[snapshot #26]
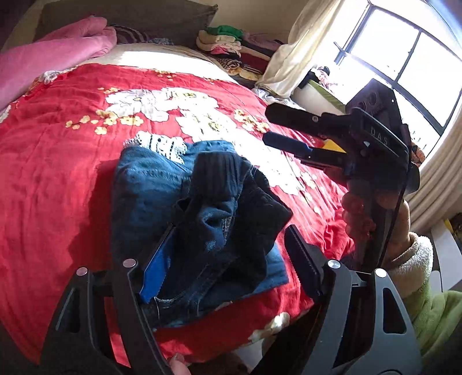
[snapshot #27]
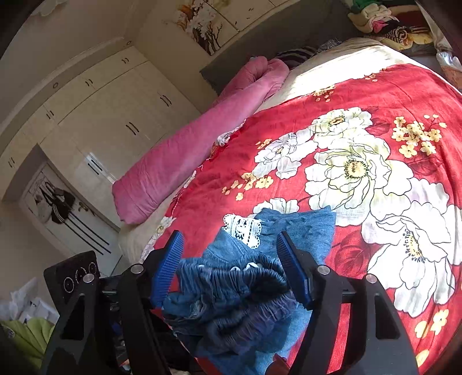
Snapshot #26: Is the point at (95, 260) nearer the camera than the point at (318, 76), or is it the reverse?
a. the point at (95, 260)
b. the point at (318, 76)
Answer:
a
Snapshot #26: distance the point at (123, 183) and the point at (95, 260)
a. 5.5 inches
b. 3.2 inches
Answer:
b
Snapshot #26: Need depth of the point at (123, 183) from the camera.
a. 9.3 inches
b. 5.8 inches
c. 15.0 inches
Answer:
b
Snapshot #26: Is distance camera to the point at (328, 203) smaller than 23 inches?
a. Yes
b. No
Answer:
a
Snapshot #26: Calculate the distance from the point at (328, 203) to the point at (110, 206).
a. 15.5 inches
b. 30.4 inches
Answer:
a
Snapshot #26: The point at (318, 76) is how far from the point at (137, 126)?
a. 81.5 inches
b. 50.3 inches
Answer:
a
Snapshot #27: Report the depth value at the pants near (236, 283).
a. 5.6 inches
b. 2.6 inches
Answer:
a
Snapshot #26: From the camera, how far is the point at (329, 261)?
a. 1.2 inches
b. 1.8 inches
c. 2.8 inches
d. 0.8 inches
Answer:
c
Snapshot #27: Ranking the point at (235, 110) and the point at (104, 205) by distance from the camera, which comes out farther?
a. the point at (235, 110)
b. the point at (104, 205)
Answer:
b
